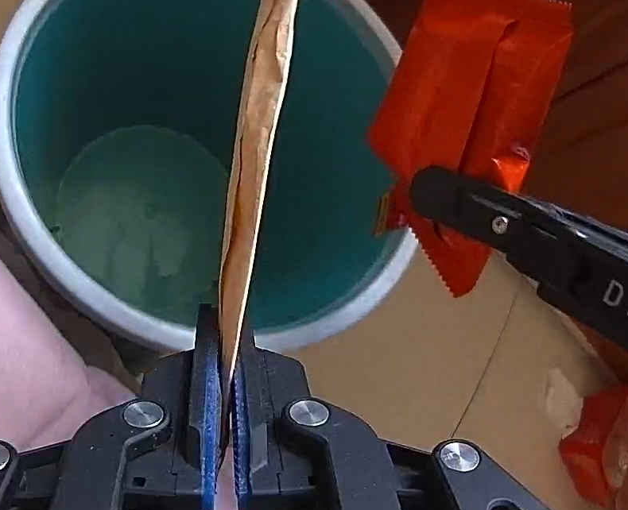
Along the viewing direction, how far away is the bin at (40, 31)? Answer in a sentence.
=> The z-distance from the camera to the bin at (40, 31) is 8.2 inches.
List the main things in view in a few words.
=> Bin, red wrappers, thin brownish piece, black grippers, tiled floor
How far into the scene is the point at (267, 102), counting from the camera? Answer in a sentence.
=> Seen from the camera, the point at (267, 102) lies at a depth of 3.7 inches.
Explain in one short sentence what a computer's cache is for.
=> A cache keeps frequently used data close at hand so it can be accessed faster.
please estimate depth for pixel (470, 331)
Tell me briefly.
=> Pixel (470, 331) lies at roughly 32.3 inches from the camera.
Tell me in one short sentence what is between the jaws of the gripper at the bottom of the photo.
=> The gripper is holding a thin, crinkled, brownish-gold piece seen edge-on.
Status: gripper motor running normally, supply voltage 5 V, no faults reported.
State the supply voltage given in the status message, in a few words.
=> 5 V
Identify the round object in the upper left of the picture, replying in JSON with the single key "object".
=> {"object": "green bin with a pale rim"}
